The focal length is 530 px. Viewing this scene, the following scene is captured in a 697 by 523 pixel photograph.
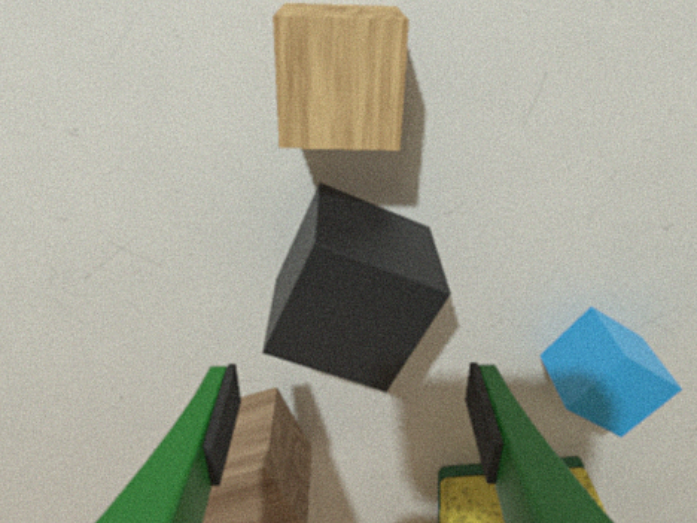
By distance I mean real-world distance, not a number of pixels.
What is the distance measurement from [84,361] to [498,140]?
0.182 metres

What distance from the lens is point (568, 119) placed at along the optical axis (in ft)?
0.554

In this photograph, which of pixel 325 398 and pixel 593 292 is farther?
pixel 325 398

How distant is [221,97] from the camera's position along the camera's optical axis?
16.4 centimetres

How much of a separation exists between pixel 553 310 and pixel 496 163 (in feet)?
0.227

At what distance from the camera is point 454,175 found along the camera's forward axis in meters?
0.178

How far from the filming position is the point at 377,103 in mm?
134

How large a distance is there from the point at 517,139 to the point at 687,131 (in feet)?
0.184

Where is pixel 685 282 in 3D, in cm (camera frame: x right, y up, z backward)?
(13.0, -0.8, -20.2)

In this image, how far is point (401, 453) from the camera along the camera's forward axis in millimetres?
250

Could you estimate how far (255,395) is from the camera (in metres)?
0.227

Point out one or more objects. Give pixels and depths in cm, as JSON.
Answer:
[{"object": "cube", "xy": [340, 75], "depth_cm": 13.0}, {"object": "block", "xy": [355, 291], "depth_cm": 15.1}]

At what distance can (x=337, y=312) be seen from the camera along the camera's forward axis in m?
0.154

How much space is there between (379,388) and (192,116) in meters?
0.104

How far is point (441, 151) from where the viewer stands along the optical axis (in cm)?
17.4

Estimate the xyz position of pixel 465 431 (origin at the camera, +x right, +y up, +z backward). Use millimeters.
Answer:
(54, -78, -243)
